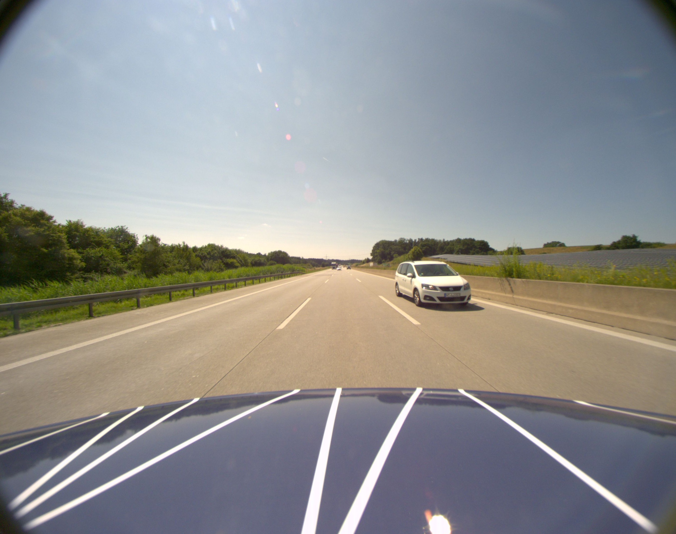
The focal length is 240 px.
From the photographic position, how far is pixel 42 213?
2523 cm

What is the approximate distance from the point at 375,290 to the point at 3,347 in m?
14.8

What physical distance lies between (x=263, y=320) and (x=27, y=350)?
510 cm

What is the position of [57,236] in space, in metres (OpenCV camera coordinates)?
(-29.79, -3.45, 25.09)

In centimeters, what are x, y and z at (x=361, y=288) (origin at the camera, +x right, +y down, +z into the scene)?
(162, 138, 1737)

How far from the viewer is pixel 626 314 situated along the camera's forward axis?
16.9ft

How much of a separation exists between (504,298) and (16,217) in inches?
1647

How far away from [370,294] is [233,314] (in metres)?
7.53

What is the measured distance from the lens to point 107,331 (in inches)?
271

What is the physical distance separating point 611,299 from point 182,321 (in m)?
11.7

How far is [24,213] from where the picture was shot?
24364 millimetres

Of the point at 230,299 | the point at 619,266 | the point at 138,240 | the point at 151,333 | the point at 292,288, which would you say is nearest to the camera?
the point at 151,333

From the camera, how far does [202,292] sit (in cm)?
1760

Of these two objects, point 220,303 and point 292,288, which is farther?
point 292,288

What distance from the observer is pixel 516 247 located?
30.7ft

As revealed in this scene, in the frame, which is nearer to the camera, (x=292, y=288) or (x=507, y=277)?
(x=507, y=277)

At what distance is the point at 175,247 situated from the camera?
44.5 metres

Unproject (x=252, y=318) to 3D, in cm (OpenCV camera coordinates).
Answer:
(-295, 166, 806)

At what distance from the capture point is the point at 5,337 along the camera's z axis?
268 inches

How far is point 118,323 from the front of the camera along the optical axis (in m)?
7.89

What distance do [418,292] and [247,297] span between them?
9.75 m

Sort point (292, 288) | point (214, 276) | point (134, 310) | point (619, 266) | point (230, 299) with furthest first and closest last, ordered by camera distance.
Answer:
point (214, 276)
point (292, 288)
point (230, 299)
point (134, 310)
point (619, 266)
